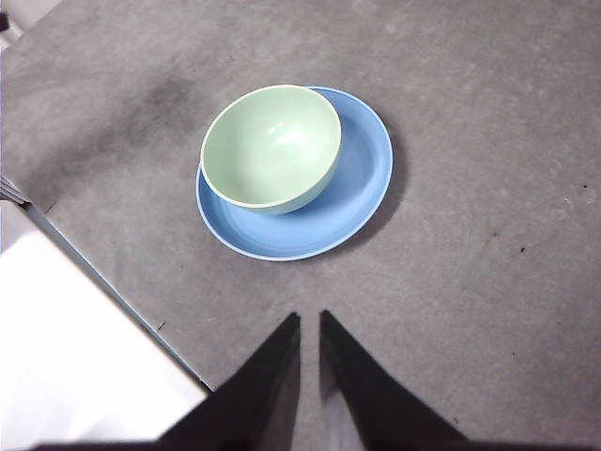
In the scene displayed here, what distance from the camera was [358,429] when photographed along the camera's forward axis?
7.0 centimetres

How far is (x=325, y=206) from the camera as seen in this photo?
41.1cm

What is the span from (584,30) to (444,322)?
34.6 centimetres

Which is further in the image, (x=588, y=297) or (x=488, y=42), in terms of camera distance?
(x=488, y=42)

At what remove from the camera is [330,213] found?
15.95 inches

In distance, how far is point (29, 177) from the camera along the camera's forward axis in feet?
1.737

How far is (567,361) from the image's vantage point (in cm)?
31.6

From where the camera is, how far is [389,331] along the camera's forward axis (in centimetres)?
35.1

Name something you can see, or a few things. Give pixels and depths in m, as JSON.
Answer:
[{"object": "plate", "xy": [356, 187], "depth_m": 0.411}, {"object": "bowl", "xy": [270, 147], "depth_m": 0.447}]

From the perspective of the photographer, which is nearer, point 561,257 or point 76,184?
point 561,257

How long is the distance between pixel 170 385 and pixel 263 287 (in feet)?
0.384

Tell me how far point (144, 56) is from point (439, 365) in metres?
0.533

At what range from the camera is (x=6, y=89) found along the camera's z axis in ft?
2.037

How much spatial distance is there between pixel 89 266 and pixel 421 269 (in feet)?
1.122

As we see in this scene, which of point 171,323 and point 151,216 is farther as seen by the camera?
point 151,216

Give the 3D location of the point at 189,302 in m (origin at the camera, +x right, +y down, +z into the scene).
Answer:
(-0.114, 0.075, 0.408)

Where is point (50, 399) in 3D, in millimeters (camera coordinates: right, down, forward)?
(-239, 163, 393)

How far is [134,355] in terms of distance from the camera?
0.395 meters
